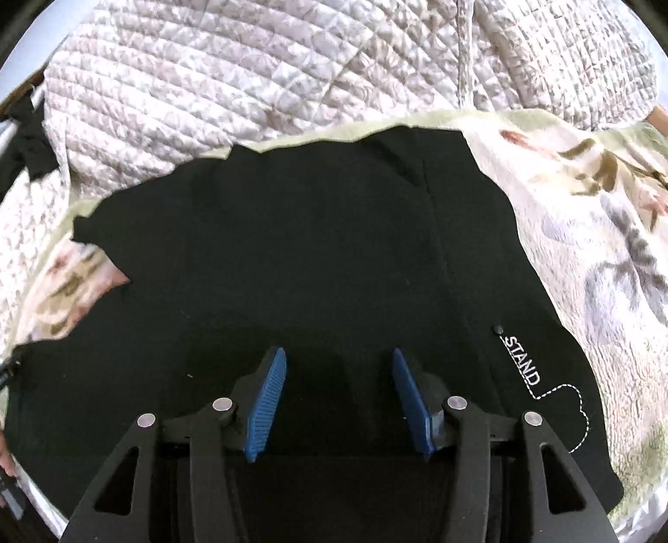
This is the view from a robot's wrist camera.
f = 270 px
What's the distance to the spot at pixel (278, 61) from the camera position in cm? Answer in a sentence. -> That's 28.4 cm.
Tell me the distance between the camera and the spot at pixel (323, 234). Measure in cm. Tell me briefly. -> 17.8 cm or so.
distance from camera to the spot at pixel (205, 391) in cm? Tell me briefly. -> Roughly 12.0 cm from the viewpoint.
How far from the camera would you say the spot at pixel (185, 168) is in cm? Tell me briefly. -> 28.5 cm, roughly.
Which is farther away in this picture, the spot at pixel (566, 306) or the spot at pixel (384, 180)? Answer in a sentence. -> The farther one is the spot at pixel (384, 180).
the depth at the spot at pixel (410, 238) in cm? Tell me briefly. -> About 16.1 cm from the camera.
